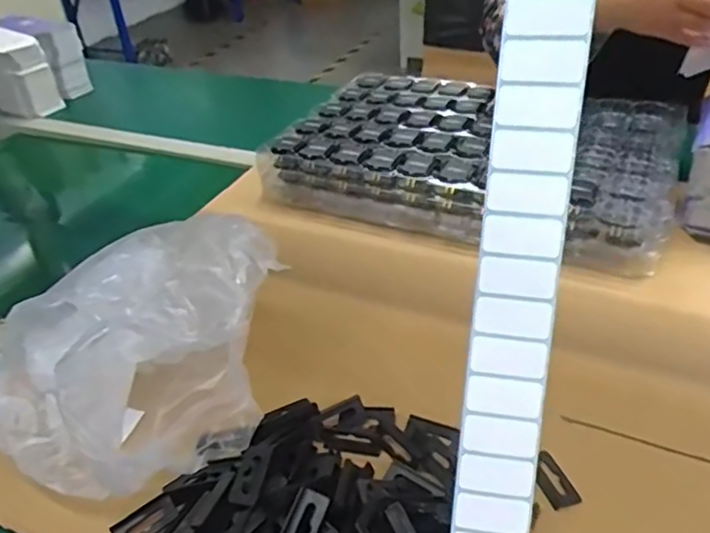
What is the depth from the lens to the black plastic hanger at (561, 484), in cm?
45.8
